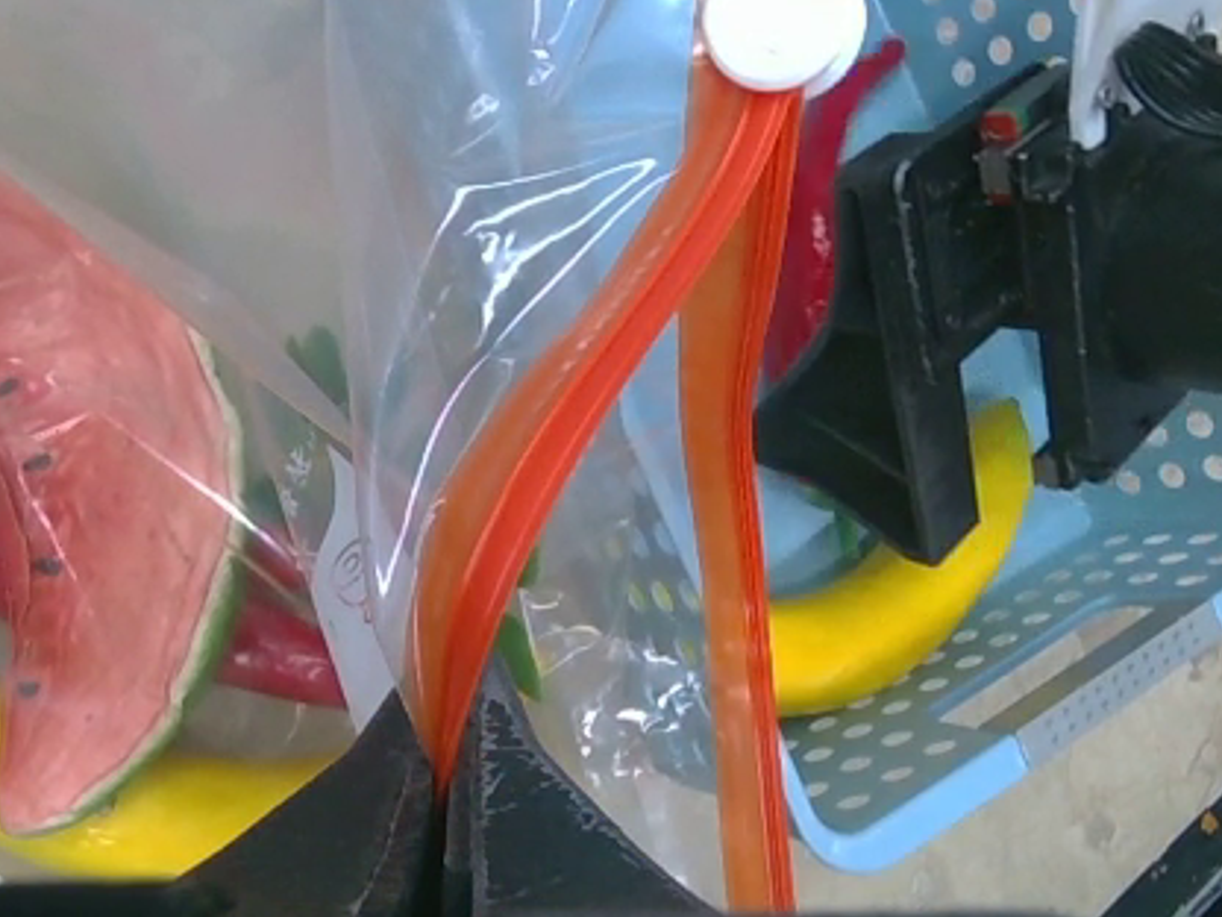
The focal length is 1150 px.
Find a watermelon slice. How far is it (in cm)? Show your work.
Position in the image: (77, 389)
Opposite edges: (16, 186), (149, 756)
Size in the image = √((149 − 16)² + (756 − 186)²) = 585 px
Real size ≈ 12.7 cm
Depth = focal length × real size ÷ size in the image = 1150 × 12.7 ÷ 585 = 25.0 cm
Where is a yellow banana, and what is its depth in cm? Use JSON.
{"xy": [862, 630], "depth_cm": 31.9}
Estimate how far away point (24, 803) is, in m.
0.225
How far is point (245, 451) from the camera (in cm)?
24.3
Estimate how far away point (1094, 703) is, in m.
0.288
